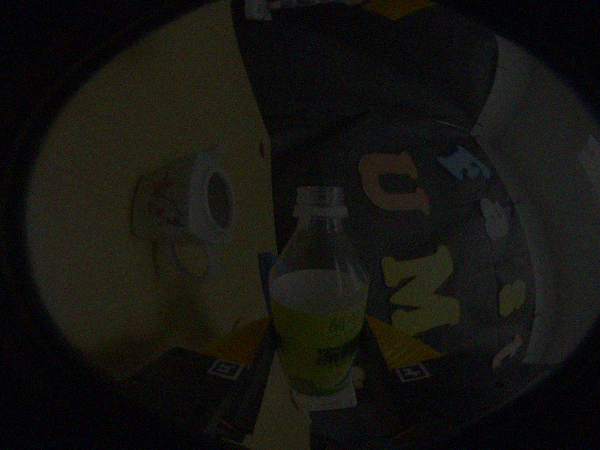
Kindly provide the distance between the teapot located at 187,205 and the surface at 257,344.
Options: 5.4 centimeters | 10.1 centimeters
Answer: 10.1 centimeters
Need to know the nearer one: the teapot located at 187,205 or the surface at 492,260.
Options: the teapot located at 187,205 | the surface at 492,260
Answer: the teapot located at 187,205
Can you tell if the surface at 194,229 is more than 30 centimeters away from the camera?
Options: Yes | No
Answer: No
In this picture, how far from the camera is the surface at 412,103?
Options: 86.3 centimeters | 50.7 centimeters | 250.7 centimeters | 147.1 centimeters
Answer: 86.3 centimeters
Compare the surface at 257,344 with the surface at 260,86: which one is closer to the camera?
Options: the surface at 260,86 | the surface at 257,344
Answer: the surface at 257,344
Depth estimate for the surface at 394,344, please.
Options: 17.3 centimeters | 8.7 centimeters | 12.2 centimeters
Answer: 8.7 centimeters
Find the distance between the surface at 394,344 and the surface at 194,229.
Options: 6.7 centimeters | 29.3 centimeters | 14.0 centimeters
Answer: 14.0 centimeters
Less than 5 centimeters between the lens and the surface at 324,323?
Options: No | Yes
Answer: No
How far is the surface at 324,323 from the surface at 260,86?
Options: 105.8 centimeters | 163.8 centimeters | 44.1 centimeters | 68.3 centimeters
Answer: 105.8 centimeters
